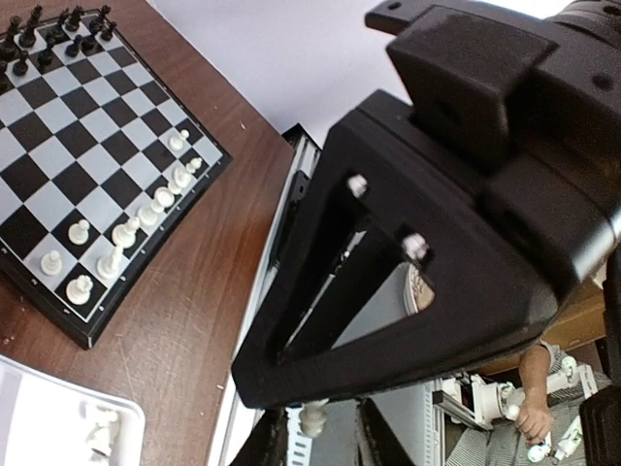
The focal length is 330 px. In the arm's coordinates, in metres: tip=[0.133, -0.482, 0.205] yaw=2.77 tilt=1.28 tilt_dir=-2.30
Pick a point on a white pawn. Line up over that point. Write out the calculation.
White pawn: pixel (50, 261)
Going straight down, the gripper lands at: (143, 419)
Gap right in the picture ≈ -0.095 m
Gap up in the picture ≈ 0.081 m
Picture right, in the arm's axes = (cos(yaw), sin(yaw)) = (cos(2.77), sin(2.77)) = (-0.932, 0.363)
Picture up, in the arm's axes = (-sin(yaw), cos(yaw)) = (-0.363, -0.932)
Move = gap right × picture right + gap up × picture up = -0.095 × (-0.932, 0.363) + 0.081 × (-0.363, -0.932) = (0.059, -0.110) m
Goal = tip + move = (0.133, -0.482) + (0.059, -0.110) = (0.192, -0.592) m
Distance to move = √(0.059² + (-0.110)²) = 0.125 m
Already lined up (within 0.02 m)? 0.125 ≥ 0.02, so no
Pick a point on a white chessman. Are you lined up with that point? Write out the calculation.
White chessman: pixel (79, 288)
Going straight down, the gripper lands at: (143, 419)
Gap right in the picture ≈ -0.067 m
Gap up in the picture ≈ 0.070 m
Picture right, in the arm's axes = (cos(yaw), sin(yaw)) = (cos(2.77), sin(2.77)) = (-0.932, 0.363)
Picture up, in the arm's axes = (-sin(yaw), cos(yaw)) = (-0.363, -0.932)
Move = gap right × picture right + gap up × picture up = -0.067 × (-0.932, 0.363) + 0.070 × (-0.363, -0.932) = (0.037, -0.090) m
Goal = tip + move = (0.133, -0.482) + (0.037, -0.090) = (0.170, -0.572) m
Distance to move = √(0.037² + (-0.090)²) = 0.097 m
Lined up (within 0.02 m)? 0.097 ≥ 0.02, so no
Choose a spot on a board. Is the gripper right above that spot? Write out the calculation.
Board: pixel (89, 120)
Going straight down, the gripper lands at: (143, 419)
Gap right in the picture ≈ -0.136 m
Gap up in the picture ≈ 0.216 m
Picture right, in the arm's axes = (cos(yaw), sin(yaw)) = (cos(2.77), sin(2.77)) = (-0.932, 0.363)
Picture up, in the arm's axes = (-sin(yaw), cos(yaw)) = (-0.363, -0.932)
Move = gap right × picture right + gap up × picture up = -0.136 × (-0.932, 0.363) + 0.216 × (-0.363, -0.932) = (0.048, -0.251) m
Goal = tip + move = (0.133, -0.482) + (0.048, -0.251) = (0.181, -0.733) m
Distance to move = √(0.048² + (-0.251)²) = 0.256 m
Lined up (within 0.02 m)? 0.256 ≥ 0.02, so no
